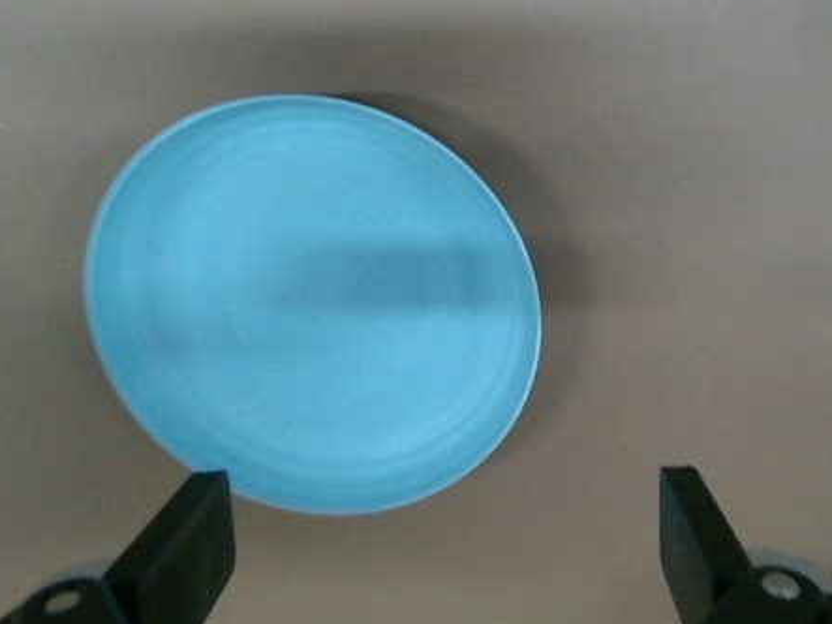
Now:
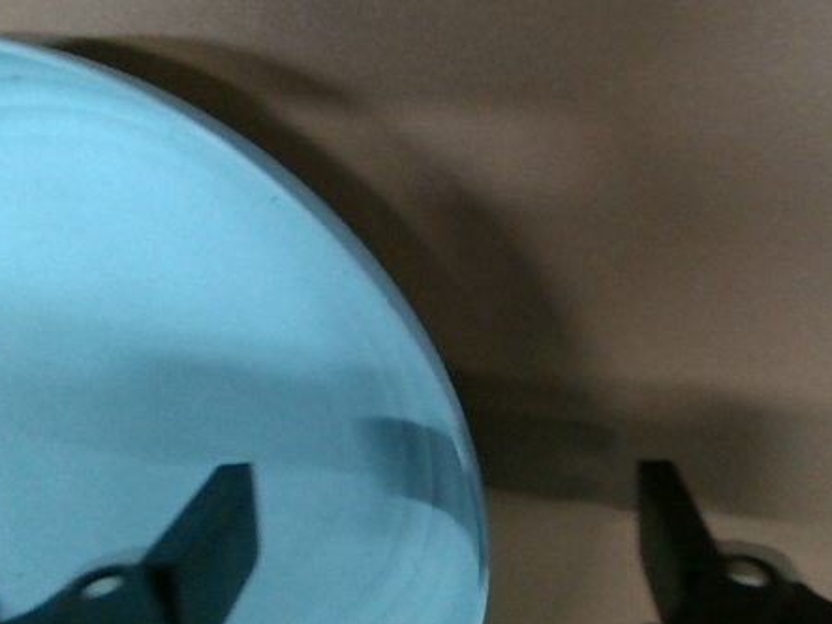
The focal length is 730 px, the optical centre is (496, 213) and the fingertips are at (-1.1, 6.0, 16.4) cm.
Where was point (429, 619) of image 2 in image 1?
[503, 379]
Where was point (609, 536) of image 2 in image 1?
[589, 324]
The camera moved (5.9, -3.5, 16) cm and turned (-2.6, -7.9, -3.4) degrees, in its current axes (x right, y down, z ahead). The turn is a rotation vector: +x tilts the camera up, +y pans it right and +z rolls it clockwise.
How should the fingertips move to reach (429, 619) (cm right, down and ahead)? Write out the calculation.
In image 1: (503, 379)
Lens distortion: small
Without the rotation = (503, 379) rotated by (2.6, 7.9, 3.4) degrees = (595, 349)
Disparity in y = 349 - 619 = -270 px
Pixels from centre = 349 - 213 = 136 px
Depth = (focal length × move down - pixels from centre × move ahead) / disparity = (730 × (-3.5) - 136 × 16) / (-270) = (-2555 - 2176) / (-270) = -4731 / (-270) = 17.5 cm
Right of the camera = (x - centre x) × depth / focal length = (429 - 496) × 17.5 / 730 = -1.6 cm
Down from the camera = (y - centre y) × depth / focal length = (619 - 213) × 17.5 / 730 = 9.7 cm
Offset = (right, down, depth) - fingertips = (-1.6, 9.7, 17.5) - (-1.1, 6.0, 16.4) = (-0.5, 3.7, 1.1) cm
Would closing now pinch that exact spot? no
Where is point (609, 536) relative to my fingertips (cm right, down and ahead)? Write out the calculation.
In image 1: (589, 324)
Lens distortion: small
Without the rotation = (589, 324) rotated by (2.6, 7.9, 3.4) degrees = (687, 301)
Disparity in y = 301 - 536 = -235 px
Pixels from centre = 301 - 213 = 88 px
Depth = (focal length × move down - pixels from centre × move ahead) / disparity = (730 × (-3.5) - 88 × 16) / (-235) = (-2555 - 1408) / (-235) = -3963 / (-235) = 16.9 cm
Right of the camera = (x - centre x) × depth / focal length = (609 - 496) × 16.9 / 730 = 2.6 cm
Down from the camera = (y - centre y) × depth / focal length = (536 - 213) × 16.9 / 730 = 7.5 cm
Offset = (right, down, depth) - fingertips = (2.6, 7.5, 16.9) - (-1.1, 6.0, 16.4) = (3.7, 1.5, 0.5) cm
Would closing now pinch that exact spot? maybe
